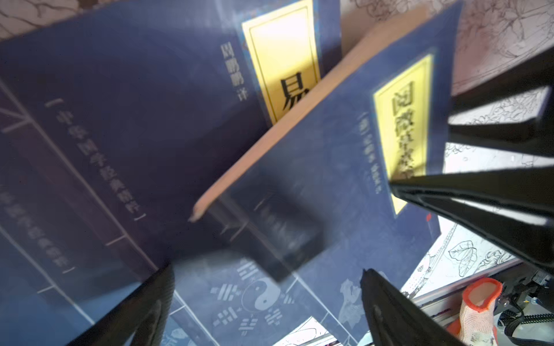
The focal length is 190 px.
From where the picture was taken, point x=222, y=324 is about 10.9 cm away.
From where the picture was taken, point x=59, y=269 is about 8.4 cm away.
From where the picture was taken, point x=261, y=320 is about 11.8 cm away.
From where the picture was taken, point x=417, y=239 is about 15.5 cm away.
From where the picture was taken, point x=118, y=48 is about 6.4 cm away.
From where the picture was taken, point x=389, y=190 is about 12.1 cm away.
